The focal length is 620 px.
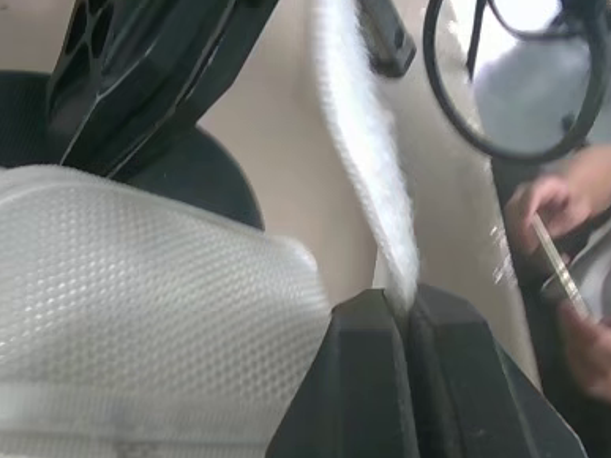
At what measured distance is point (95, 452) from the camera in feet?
0.274

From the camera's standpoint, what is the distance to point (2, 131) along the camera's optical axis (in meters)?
0.137

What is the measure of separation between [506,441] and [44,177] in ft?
0.291

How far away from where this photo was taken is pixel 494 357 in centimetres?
6.9

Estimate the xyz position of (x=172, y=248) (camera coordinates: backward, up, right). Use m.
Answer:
(-0.113, -0.004, -0.023)

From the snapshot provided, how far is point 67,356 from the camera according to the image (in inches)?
3.62

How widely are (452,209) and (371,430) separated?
0.735ft

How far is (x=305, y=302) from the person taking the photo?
0.120 metres

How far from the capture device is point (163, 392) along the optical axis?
9.4 centimetres

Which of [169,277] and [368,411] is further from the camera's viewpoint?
[169,277]

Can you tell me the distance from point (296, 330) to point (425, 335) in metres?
0.043

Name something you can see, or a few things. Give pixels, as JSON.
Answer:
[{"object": "thin white strap", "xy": [344, 112]}]

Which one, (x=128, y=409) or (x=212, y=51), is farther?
(x=212, y=51)

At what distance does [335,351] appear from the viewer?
7.1cm

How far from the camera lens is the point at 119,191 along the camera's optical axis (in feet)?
0.390

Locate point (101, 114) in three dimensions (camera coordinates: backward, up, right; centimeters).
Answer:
(-12.4, 2.2, -3.8)

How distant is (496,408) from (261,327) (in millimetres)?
55
